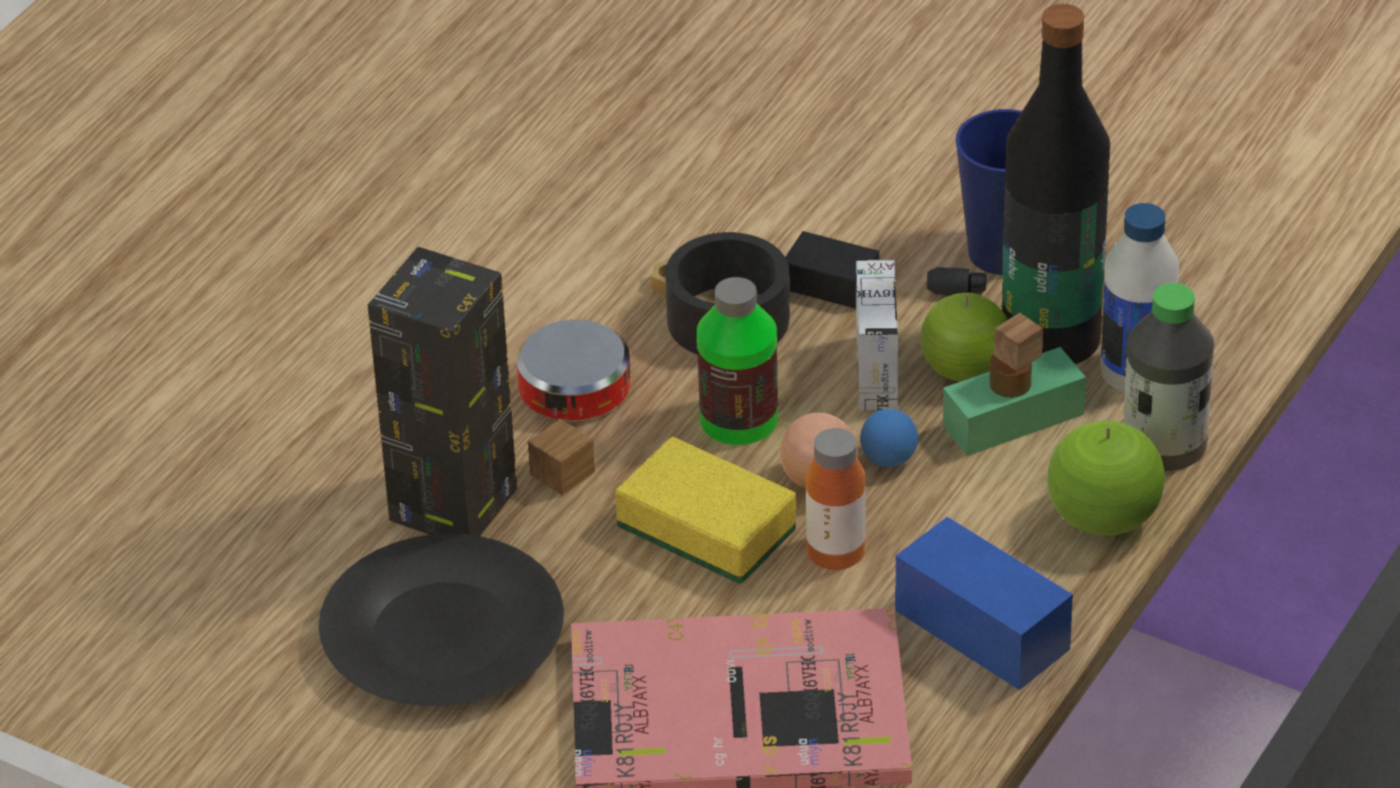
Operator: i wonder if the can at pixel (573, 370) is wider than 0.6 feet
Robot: no
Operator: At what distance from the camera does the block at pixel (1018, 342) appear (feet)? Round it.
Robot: 10 feet
